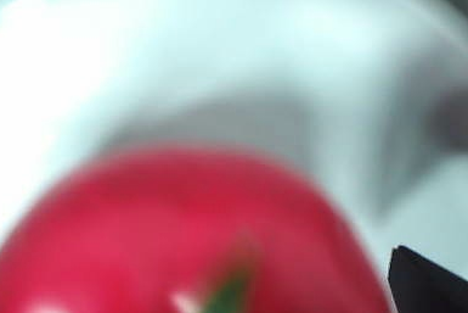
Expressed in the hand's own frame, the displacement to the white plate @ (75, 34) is 26 millimeters to the left, 48 millimeters up and 21 millimeters forward.
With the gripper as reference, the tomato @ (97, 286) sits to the left.
